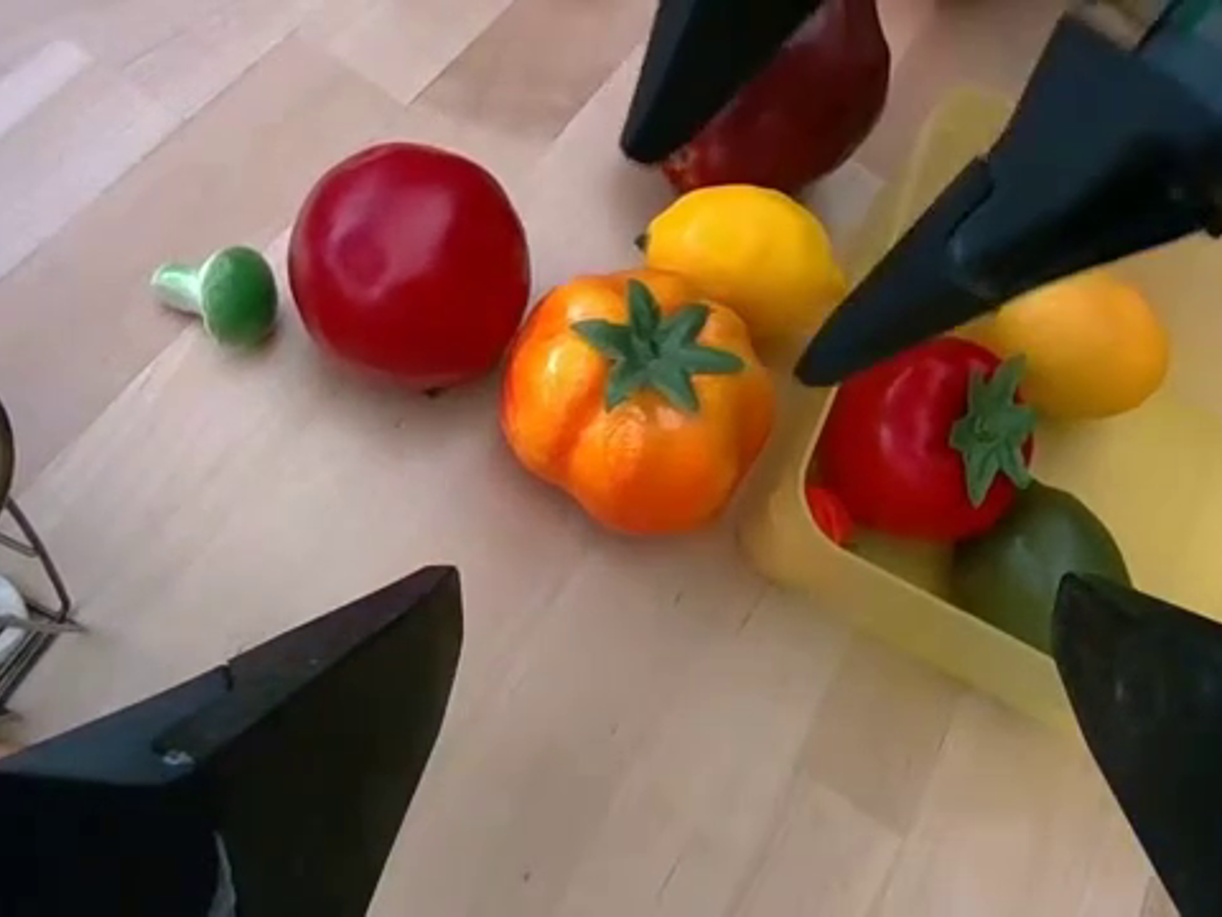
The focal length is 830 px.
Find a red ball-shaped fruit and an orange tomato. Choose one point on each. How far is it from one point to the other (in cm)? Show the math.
Red ball-shaped fruit: at (408, 263), depth: about 22.2 cm
Orange tomato: at (637, 406), depth: about 22.3 cm
Offset in the image plane: about 7.3 cm
Depth offset = 22.3 - 22.2 = 0.1 cm
Total distance = sqrt(offset in the image plane^2 + depth offset^2) = sqrt(7.3^2 + 0.1^2) = 7.3 cm
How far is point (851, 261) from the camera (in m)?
0.33
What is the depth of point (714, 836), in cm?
25.6
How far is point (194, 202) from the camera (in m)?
0.26
